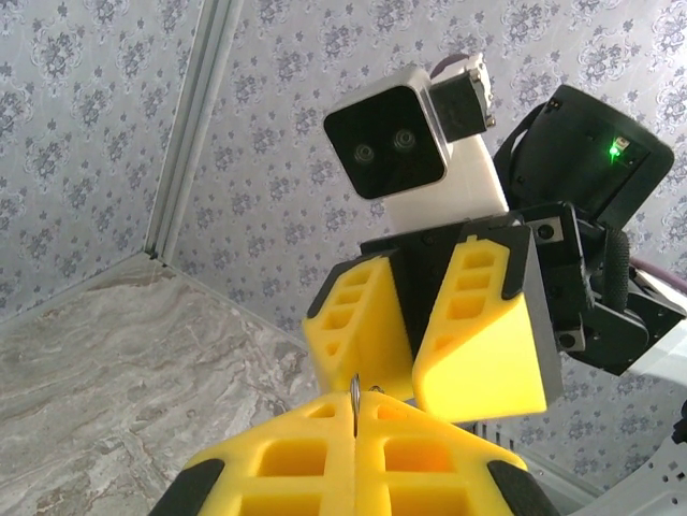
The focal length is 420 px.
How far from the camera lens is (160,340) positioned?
0.657 metres

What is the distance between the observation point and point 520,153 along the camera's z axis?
0.745 feet

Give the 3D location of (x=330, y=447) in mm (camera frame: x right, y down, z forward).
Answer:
(-3, 31, 69)

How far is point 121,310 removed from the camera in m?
0.672

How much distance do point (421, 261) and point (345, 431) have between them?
11.5 centimetres

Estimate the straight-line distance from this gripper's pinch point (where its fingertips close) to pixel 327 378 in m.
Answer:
0.027

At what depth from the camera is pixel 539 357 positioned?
117 millimetres

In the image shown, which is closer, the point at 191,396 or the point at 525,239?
the point at 525,239

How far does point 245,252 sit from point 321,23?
426 mm

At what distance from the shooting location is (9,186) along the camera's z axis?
0.490 metres

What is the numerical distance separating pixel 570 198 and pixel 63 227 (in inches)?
25.82

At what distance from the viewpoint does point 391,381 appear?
148mm

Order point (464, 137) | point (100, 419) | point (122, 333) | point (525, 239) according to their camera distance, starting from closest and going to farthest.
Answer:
1. point (525, 239)
2. point (464, 137)
3. point (100, 419)
4. point (122, 333)

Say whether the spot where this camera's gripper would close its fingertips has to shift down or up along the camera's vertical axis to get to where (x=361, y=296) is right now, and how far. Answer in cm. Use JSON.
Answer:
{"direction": "up", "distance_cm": 2.2}

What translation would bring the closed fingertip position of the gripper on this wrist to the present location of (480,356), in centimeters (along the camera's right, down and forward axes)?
(3.3, -1.0, 1.6)

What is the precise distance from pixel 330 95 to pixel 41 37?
0.374 m

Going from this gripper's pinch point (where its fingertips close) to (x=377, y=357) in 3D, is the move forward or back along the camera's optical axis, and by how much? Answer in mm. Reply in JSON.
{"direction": "forward", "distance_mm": 49}

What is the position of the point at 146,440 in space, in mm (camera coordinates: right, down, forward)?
(-254, 228, 524)

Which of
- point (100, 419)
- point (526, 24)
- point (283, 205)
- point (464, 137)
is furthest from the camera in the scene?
point (283, 205)

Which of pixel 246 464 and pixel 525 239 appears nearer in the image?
pixel 246 464

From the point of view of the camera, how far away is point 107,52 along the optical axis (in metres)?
0.519

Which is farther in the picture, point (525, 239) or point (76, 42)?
point (76, 42)

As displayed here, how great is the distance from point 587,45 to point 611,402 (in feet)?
1.919

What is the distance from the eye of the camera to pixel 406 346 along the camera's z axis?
0.166 meters

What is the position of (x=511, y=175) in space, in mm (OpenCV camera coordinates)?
(88, -45, 228)

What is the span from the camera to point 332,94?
0.668 meters
